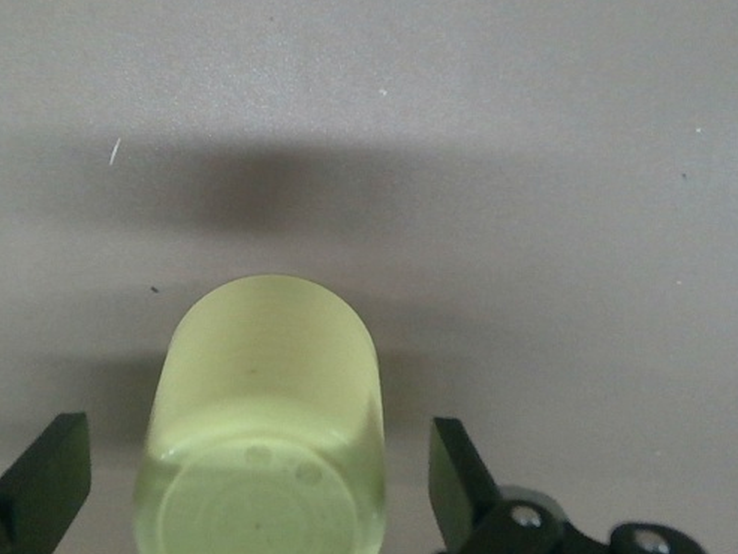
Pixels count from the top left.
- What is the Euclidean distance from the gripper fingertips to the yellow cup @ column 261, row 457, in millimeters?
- ~43 mm
